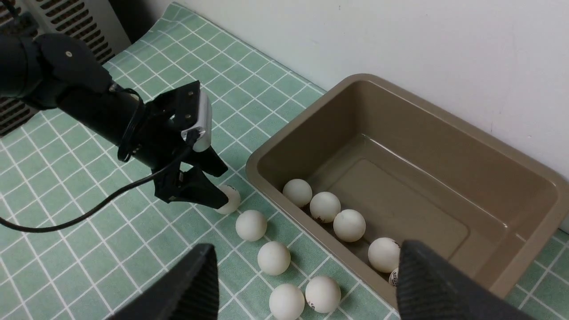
Input: Do you know how wide the ball @ 348,220 is in inches? Reply in plain English.
Output: The true width of the ball @ 348,220 is 1.6 inches.
Input: How far is the ball @ 348,220 from where the picture was taken in inches? Reply in plain English.
Output: The ball @ 348,220 is at a depth of 19.9 inches.
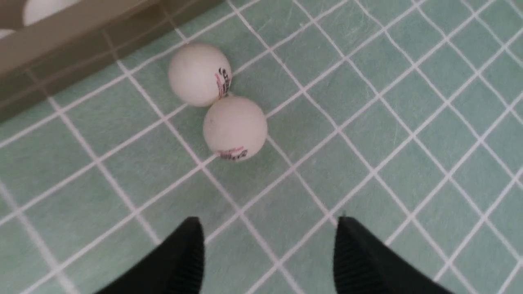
Input: How far is the ball @ 200,74 from where the picture was taken in inches? Reply in plain English.
Output: The ball @ 200,74 is at a depth of 8.8 inches.
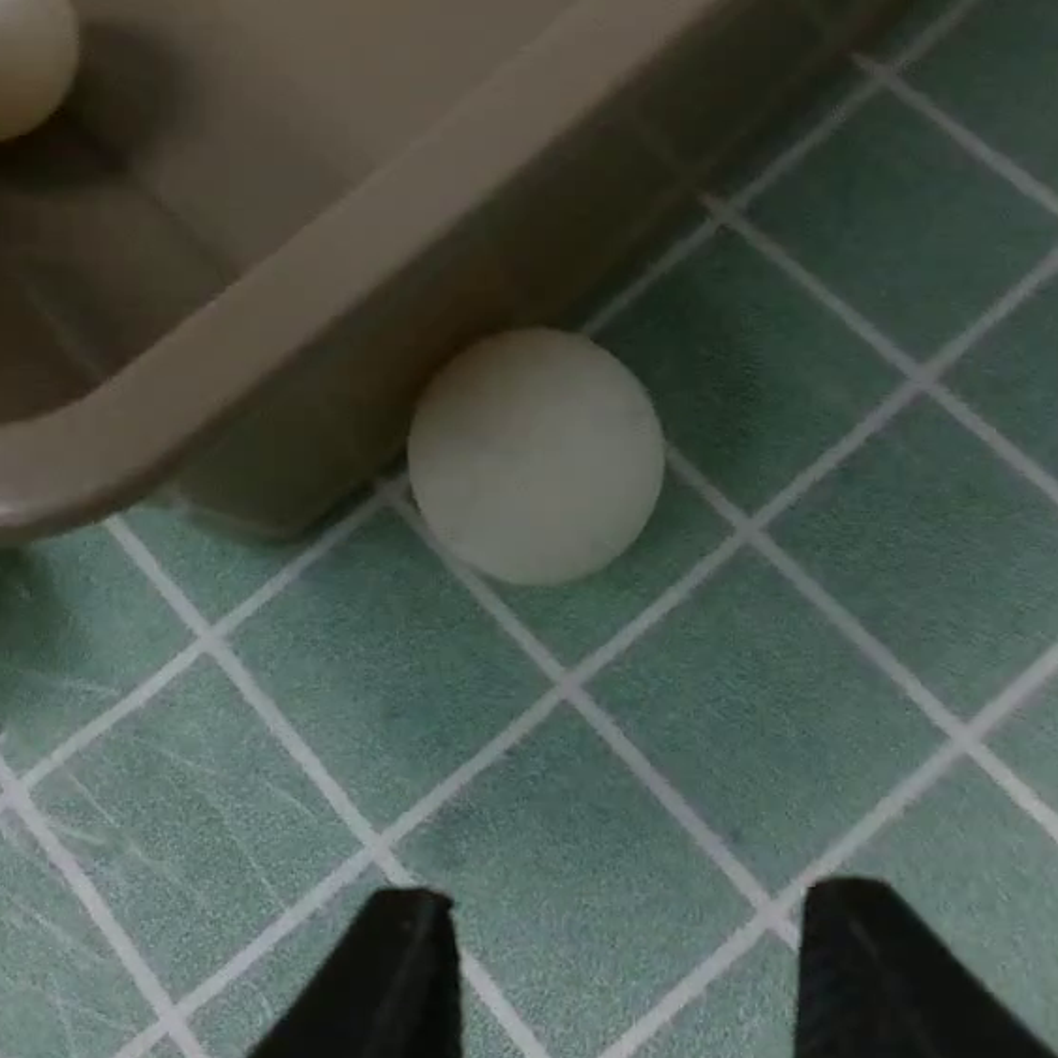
Input: How far is the ball @ 534,450 from where the picture was taken in inches? Reply in plain English.
Output: The ball @ 534,450 is at a depth of 10.0 inches.
